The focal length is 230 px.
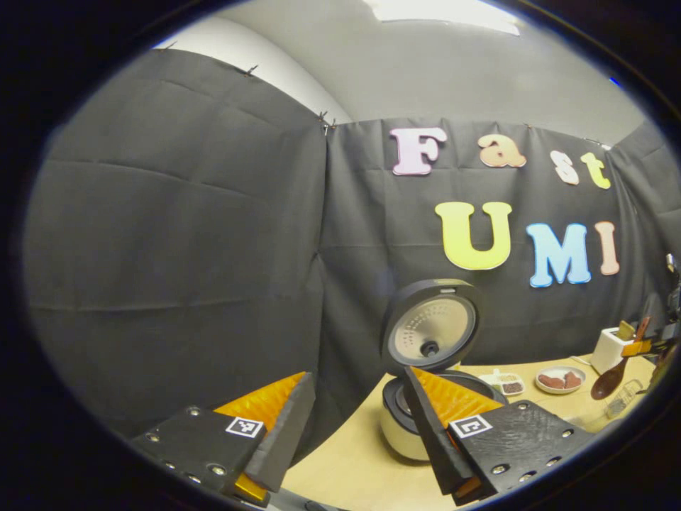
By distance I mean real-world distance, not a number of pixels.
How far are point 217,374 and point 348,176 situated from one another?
1146 mm

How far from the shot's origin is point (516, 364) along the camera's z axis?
2.128ft

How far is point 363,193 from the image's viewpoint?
3.575 ft

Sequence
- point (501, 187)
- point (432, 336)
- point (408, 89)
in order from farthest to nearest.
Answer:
point (408, 89) → point (501, 187) → point (432, 336)

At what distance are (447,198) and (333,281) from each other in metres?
0.694

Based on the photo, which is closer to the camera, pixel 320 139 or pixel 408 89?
pixel 320 139

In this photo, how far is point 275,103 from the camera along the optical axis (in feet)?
2.810

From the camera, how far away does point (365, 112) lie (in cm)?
261.9

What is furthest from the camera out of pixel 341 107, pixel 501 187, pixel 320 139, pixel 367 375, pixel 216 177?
pixel 341 107

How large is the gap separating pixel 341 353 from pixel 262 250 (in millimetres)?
667

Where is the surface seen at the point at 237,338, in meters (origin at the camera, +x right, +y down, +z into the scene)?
(-0.336, 0.300, 0.631)

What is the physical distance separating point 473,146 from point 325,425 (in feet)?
6.087

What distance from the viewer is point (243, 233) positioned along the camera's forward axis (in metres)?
0.717

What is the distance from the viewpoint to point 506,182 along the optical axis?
816mm

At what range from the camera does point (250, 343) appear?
66.8 centimetres

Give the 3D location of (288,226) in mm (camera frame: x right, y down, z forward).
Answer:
(-217, -137, 914)

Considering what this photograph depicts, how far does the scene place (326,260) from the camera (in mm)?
1069

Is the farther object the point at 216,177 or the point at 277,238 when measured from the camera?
the point at 277,238

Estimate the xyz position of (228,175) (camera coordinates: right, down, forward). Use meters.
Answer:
(-0.387, -0.307, 0.666)

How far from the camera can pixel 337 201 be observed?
3.639 ft

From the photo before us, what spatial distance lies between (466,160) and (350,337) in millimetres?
1153

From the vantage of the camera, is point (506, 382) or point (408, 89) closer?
point (506, 382)

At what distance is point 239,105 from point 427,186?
95.2 cm
